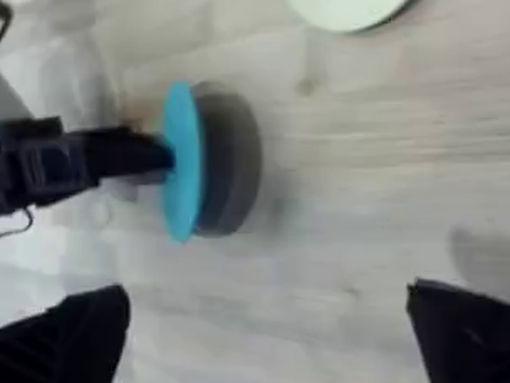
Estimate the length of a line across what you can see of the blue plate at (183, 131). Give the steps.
Physical size ≈ 10.9 cm
Opposite edges: (183, 83), (183, 241)
Size in pixels = 241 − 83 = 158 px
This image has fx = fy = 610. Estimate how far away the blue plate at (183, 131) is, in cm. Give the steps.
Depth = focal length × physical size / size in pixels = 610 × 10.9 / 158 = 42.1 cm
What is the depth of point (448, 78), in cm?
31.9
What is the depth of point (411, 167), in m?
0.339
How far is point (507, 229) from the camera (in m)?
0.305
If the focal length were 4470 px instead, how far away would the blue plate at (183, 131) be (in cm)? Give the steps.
Depth = focal length × physical size / size in pixels = 4470 × 10.9 / 158 = 308.4 cm
